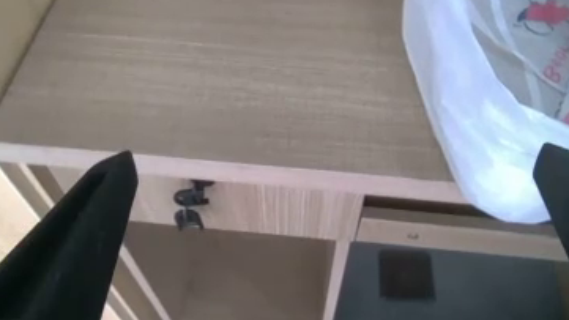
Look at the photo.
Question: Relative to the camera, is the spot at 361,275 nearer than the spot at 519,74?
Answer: No

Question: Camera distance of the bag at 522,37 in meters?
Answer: 0.499 m from the camera.

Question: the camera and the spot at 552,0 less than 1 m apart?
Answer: Yes

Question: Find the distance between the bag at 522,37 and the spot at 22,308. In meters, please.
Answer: Roughly 0.513 m in a straight line.

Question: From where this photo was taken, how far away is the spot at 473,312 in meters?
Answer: About 1.057 m from the camera.

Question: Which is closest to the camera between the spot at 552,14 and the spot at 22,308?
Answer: The spot at 22,308 is in front.

